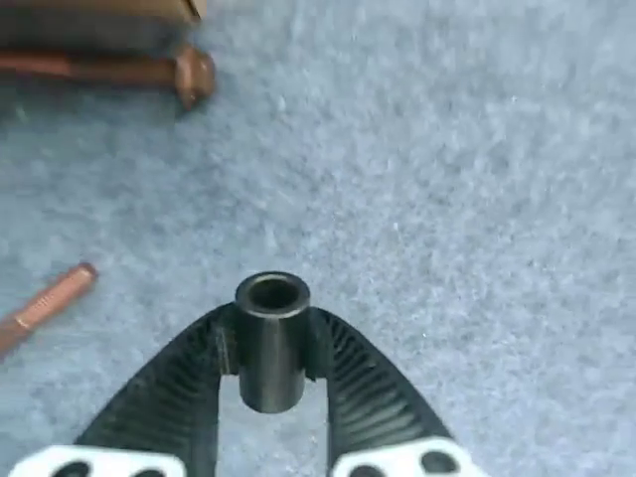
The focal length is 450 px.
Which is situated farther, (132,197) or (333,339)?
(132,197)

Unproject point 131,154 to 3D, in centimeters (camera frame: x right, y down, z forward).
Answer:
(-7.3, -3.2, 17.1)

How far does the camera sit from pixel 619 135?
17.3 centimetres

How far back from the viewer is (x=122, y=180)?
0.172m

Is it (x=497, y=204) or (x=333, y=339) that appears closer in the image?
(x=333, y=339)

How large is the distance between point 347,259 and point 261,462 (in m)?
0.091

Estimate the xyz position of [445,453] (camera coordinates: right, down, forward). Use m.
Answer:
(0.021, 0.037, 0.078)

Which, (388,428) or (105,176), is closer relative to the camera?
(388,428)

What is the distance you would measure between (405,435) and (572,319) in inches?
5.18

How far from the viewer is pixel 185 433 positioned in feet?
0.269

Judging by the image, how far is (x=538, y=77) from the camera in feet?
0.554

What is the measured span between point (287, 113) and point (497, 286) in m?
0.107

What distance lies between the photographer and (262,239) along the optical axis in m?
0.175

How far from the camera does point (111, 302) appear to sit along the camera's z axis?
0.177m

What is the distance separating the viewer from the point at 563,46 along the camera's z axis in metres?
0.167

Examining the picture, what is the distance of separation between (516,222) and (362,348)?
0.330ft

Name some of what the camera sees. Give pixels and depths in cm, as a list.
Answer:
- black sleeve (270, 343): 10.9 cm

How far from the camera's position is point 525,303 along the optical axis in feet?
0.595
